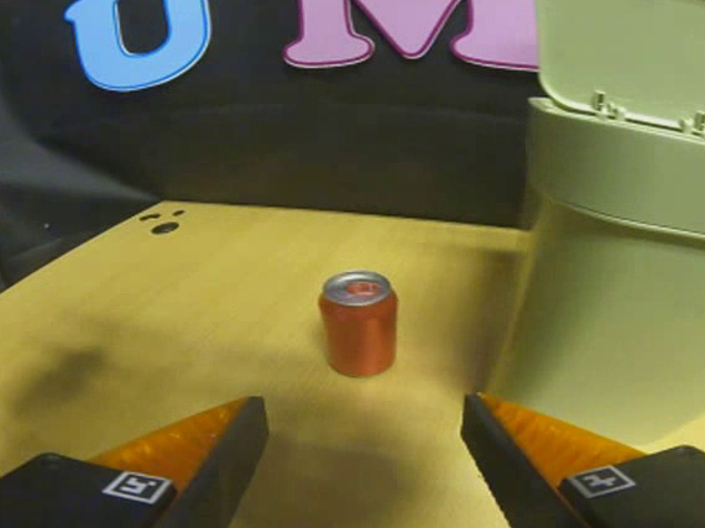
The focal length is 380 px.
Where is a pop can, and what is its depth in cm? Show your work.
Pixel: (358, 324)
Endpoints: (322, 324), (397, 324)
Size in pixels = 397 - 322 = 75 px
True size ≈ 6.1 cm
Distance = focal length × true size / size in pixels = 380 × 6.1 / 75 = 30.9 cm
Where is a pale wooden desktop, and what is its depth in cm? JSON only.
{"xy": [160, 303], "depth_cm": 44.5}
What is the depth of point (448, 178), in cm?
53.6
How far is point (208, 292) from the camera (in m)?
0.467
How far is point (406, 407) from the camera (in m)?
0.308
